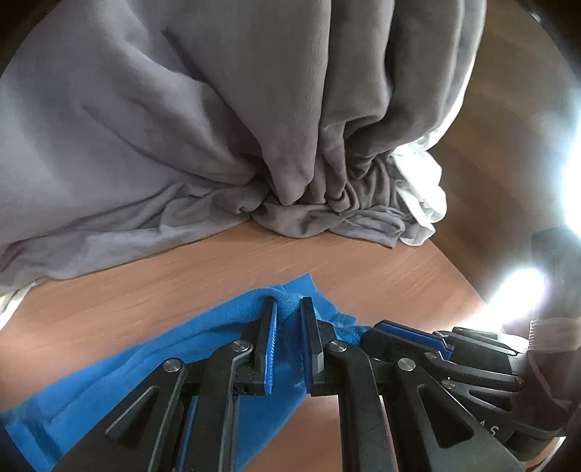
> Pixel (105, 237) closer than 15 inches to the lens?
yes
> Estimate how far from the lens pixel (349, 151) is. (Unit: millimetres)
Looks like 257 millimetres.
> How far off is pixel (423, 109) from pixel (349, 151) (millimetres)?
Roughly 120 millimetres in a straight line.
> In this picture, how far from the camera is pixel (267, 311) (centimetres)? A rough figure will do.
About 11 centimetres.
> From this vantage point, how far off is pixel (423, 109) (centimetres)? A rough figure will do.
The camera is 14 centimetres from pixel (423, 109).
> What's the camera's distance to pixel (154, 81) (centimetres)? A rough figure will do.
About 11 centimetres from the camera.
